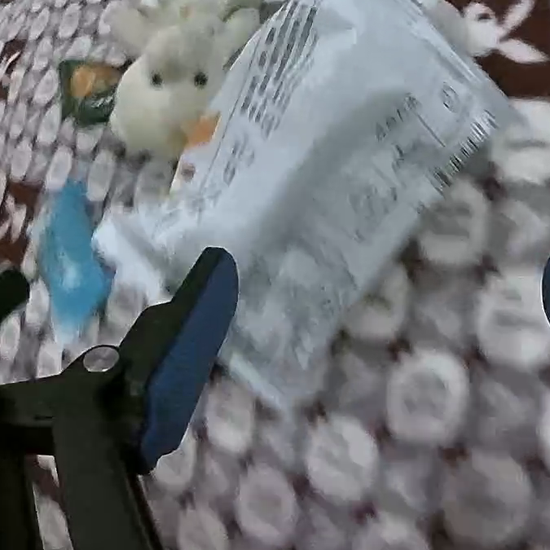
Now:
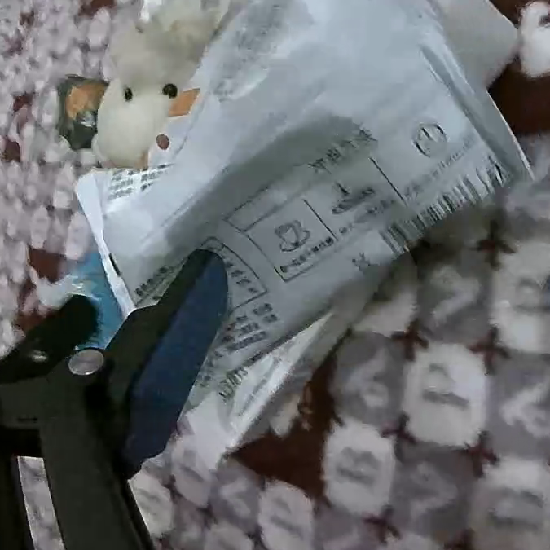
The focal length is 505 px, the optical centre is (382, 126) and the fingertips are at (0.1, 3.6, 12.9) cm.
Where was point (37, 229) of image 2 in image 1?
[18, 162]
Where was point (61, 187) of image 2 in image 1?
[47, 125]
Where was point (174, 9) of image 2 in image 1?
out of view
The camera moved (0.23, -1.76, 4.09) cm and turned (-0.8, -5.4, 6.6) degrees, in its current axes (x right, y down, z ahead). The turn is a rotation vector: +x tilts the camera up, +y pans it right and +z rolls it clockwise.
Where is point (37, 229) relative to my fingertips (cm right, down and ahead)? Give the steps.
Same point in image 1: (18, 162)
Lens distortion: too large to triangulate
Estimated depth ≈ 26.1 cm
Right of the camera ≈ -22.0 cm
Down from the camera ≈ 6.5 cm
From the fingertips = (right, down, depth) - fingertips = (-22.0, 6.5, 26.1) - (0.1, 3.6, 12.9) = (-22.1, 2.9, 13.2) cm
Between the fingers? no
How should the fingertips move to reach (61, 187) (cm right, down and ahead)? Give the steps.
Same point in image 1: (47, 125)
Lens distortion: too large to triangulate
Estimated depth ≈ 26.1 cm
Right of the camera ≈ -19.6 cm
Down from the camera ≈ 3.7 cm
From the fingertips = (right, down, depth) - fingertips = (-19.6, 3.7, 26.1) - (0.1, 3.6, 12.9) = (-19.7, 0.1, 13.2) cm
Between the fingers? no
